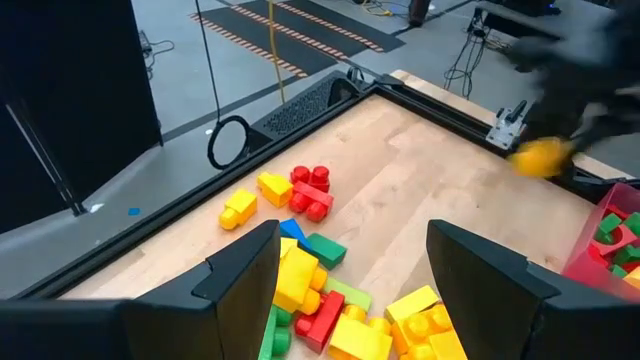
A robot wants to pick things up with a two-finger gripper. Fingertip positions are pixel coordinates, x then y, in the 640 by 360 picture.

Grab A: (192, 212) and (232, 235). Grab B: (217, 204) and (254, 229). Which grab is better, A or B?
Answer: B

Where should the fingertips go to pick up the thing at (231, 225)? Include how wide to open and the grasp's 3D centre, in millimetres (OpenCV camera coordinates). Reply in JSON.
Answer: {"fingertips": [[219, 204], [255, 226]], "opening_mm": 65, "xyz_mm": [-124, 46, 472]}

